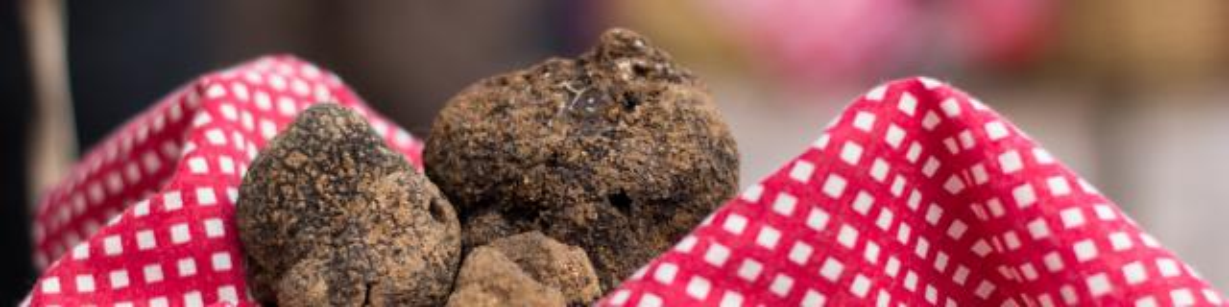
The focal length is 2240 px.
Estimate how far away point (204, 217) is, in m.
0.515
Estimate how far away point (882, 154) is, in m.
0.475
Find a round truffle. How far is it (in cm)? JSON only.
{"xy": [586, 152], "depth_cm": 49.9}
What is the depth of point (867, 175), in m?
0.473
